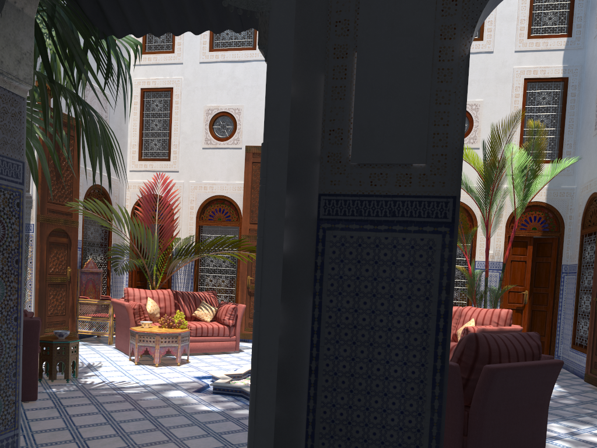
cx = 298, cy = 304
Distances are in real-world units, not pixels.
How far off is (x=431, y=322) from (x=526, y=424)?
114 centimetres

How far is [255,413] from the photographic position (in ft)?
5.27

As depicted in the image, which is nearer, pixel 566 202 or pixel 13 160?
pixel 13 160

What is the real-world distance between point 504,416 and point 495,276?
13.1 feet

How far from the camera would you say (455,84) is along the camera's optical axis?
67.4 inches

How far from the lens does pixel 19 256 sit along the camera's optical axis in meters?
2.07

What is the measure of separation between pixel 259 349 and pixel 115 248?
5803 millimetres

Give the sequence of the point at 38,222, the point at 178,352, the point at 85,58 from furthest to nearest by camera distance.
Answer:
the point at 38,222
the point at 178,352
the point at 85,58

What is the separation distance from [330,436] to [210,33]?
6406 mm

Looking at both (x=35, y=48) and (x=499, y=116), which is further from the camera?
(x=499, y=116)

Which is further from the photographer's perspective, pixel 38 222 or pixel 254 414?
pixel 38 222

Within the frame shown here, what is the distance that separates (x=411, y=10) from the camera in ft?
5.66

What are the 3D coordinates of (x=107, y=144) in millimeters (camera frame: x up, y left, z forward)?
(857, 1021, 2731)

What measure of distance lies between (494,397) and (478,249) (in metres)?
4.11

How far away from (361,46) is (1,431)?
78.4 inches

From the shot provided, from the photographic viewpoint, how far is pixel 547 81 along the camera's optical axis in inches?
232

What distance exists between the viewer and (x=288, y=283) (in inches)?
73.7

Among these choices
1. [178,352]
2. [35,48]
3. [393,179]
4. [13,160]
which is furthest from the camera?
[178,352]

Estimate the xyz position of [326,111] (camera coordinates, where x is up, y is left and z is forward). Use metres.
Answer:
(0.68, -0.10, 1.80)

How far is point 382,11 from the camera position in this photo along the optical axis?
1745 mm

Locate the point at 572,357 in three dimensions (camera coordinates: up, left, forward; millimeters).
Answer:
(-579, -2988, 5562)

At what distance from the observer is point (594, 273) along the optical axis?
4733 millimetres

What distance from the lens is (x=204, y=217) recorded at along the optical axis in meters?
6.81
